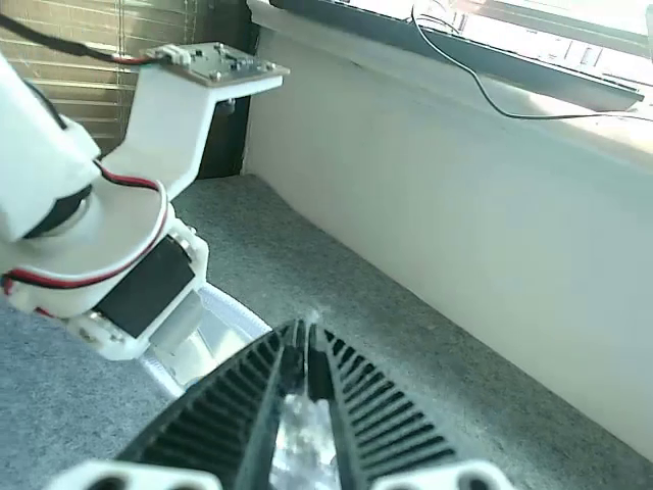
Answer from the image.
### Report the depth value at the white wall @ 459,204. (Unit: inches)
20.3 inches

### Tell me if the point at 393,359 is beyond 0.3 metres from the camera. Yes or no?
yes

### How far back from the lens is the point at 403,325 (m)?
0.529 metres

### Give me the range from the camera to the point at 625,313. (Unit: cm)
41.9 centimetres

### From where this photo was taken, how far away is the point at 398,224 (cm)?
58.4 centimetres

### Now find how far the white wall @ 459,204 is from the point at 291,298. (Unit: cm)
21.8 centimetres

